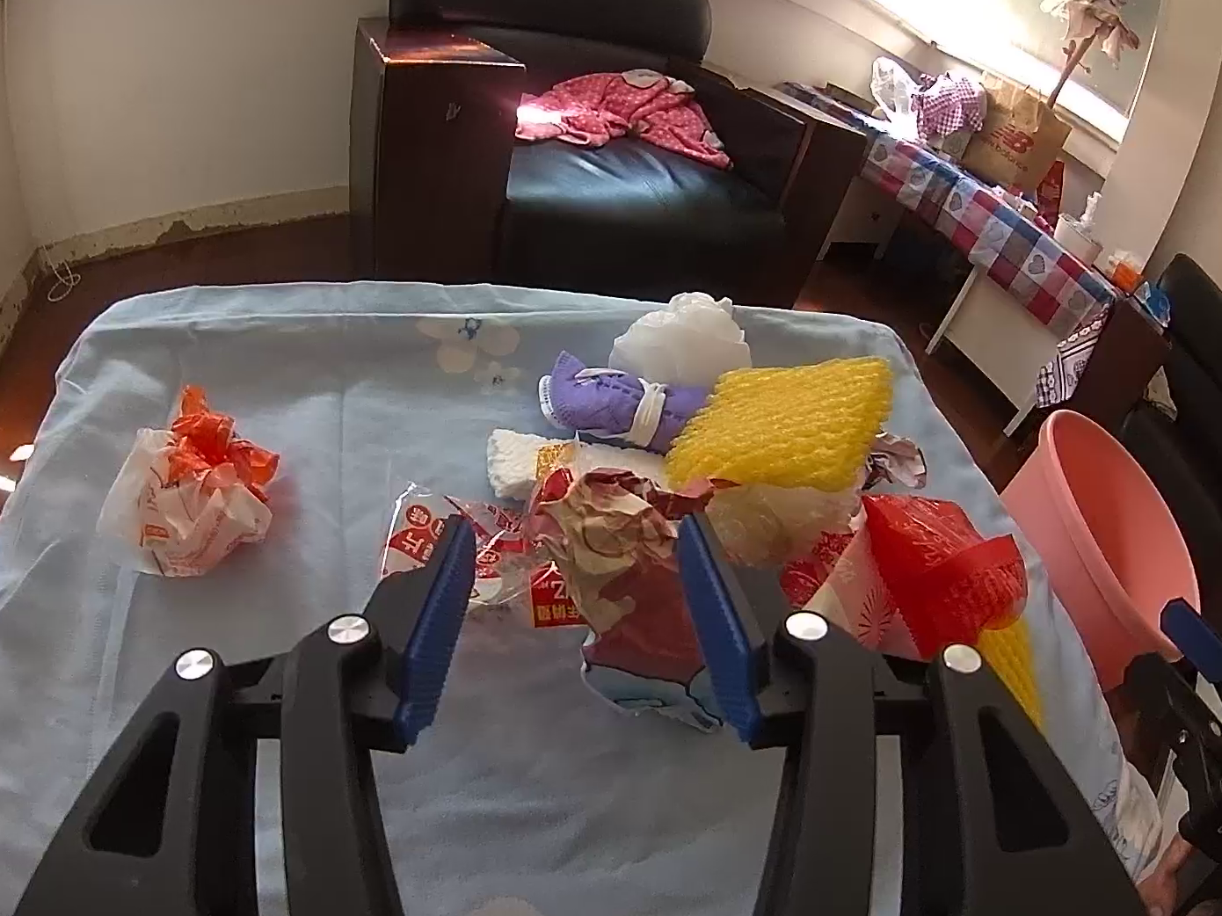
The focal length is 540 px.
Does the width of the white bag at (683, 344) exceed 0.04 meters? Yes or no?
yes

Tell me how far into the scene the white bag at (683, 344) sits, measured from the camera.
0.234 meters

